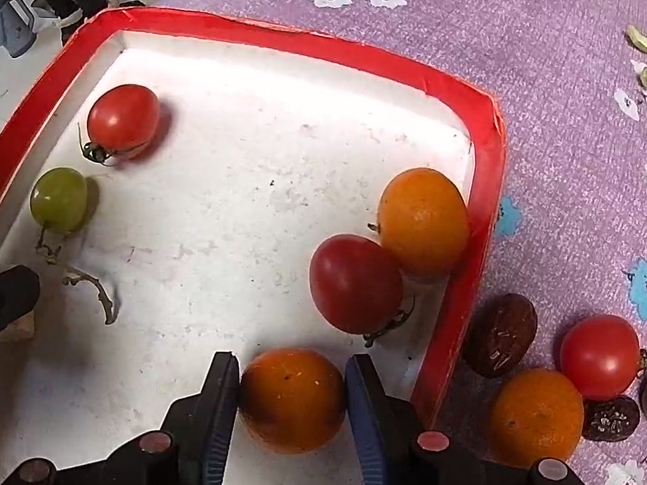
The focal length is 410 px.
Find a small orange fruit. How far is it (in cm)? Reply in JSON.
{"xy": [422, 217], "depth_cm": 12.3}
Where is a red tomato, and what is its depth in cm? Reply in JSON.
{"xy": [355, 280], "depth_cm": 12.1}
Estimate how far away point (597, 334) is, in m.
0.11
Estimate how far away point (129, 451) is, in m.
0.07
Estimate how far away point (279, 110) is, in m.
0.17
